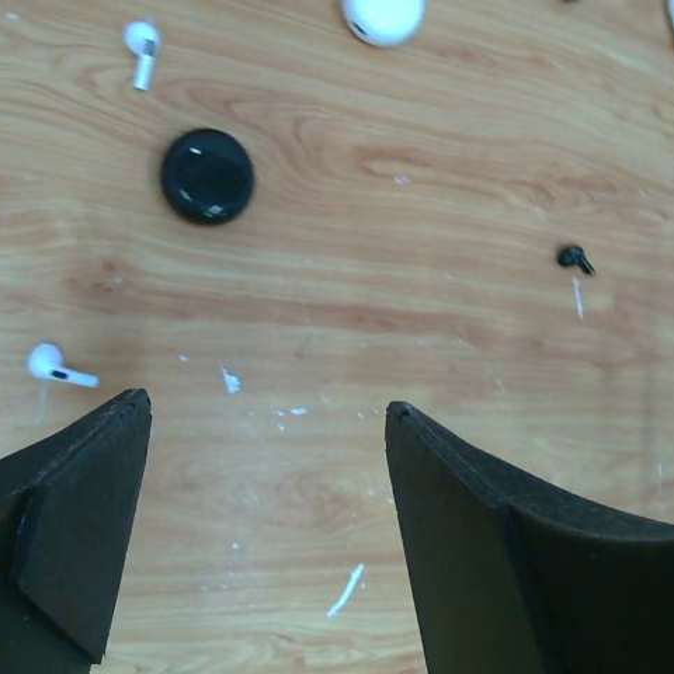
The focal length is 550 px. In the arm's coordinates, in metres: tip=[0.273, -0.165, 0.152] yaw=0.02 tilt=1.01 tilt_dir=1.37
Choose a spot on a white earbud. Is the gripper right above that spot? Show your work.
White earbud: at (47, 358)
Spot straight below the gripper: (172, 401)
Offset right in the image ~ -0.061 m
Offset up in the image ~ 0.018 m
Image right, in the arm's axes = (cos(yaw), sin(yaw)) = (cos(0.02), sin(0.02)) = (1.000, 0.020)
Image up, in the arm's axes = (-sin(yaw), cos(yaw)) = (-0.020, 1.000)
Move = offset right * image right + offset up * image up = -0.061 * (1.000, 0.020) + 0.018 * (-0.020, 1.000) = (-0.061, 0.017) m
Target = tip + move = (0.273, -0.165) + (-0.061, 0.017) = (0.212, -0.148) m
Length of the move = sqrt((-0.061)**2 + 0.017**2) = 0.063 m
Lined up (within 0.02 m)? 0.063 >= 0.02, so no
